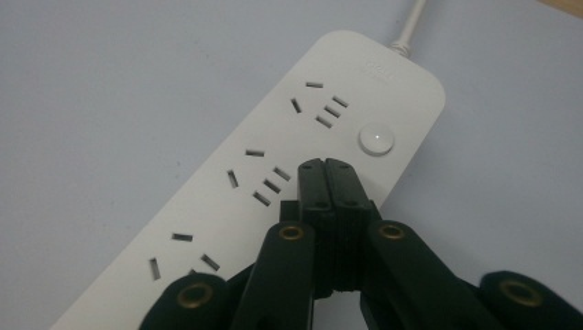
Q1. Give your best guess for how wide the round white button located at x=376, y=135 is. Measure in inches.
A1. 0.6 in

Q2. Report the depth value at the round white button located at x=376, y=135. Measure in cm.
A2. 12.3 cm

